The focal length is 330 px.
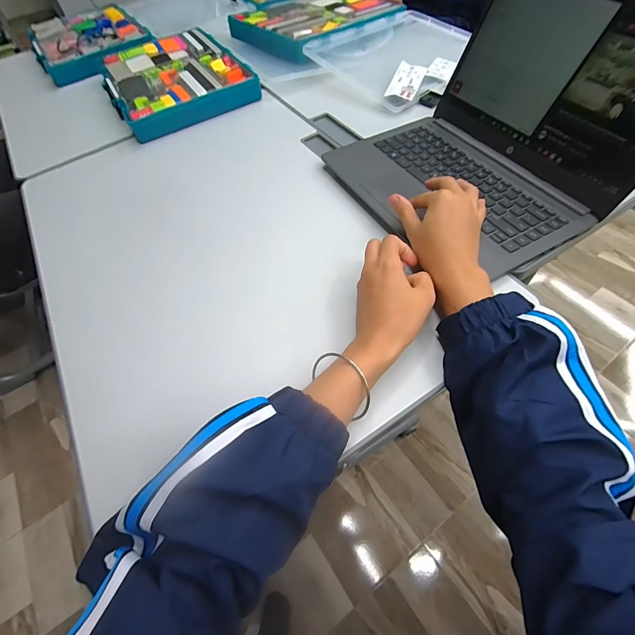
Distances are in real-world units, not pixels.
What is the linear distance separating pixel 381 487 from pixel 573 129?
2.628ft

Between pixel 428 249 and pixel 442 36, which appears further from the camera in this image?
pixel 442 36

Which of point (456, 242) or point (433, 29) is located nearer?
point (456, 242)

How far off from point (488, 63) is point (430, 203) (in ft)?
1.01

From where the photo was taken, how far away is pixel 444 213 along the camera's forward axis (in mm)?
346

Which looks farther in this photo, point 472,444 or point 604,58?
point 604,58

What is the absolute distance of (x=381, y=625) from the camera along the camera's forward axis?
0.70m

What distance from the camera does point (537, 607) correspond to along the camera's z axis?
0.22 meters

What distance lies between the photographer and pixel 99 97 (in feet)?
2.60

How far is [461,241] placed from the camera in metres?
0.34

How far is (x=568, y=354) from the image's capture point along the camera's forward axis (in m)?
0.29

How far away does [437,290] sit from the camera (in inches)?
13.52

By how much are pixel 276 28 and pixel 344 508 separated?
1.11 meters

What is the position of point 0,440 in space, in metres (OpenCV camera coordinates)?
(-0.974, 0.379, 1.020)

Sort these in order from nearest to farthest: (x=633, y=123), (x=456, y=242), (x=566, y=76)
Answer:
(x=456, y=242)
(x=633, y=123)
(x=566, y=76)

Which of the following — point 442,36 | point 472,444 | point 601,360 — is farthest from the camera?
point 601,360

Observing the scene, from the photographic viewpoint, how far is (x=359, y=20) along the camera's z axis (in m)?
0.74

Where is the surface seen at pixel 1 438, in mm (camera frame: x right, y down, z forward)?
(-973, 373, 1023)

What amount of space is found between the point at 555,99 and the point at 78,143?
0.92 m

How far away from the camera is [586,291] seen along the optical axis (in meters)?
1.10

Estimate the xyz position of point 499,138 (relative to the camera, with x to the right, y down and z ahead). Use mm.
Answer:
(270, -266, 492)

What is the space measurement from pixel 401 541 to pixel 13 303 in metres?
1.41

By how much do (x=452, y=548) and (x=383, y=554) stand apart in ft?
0.53
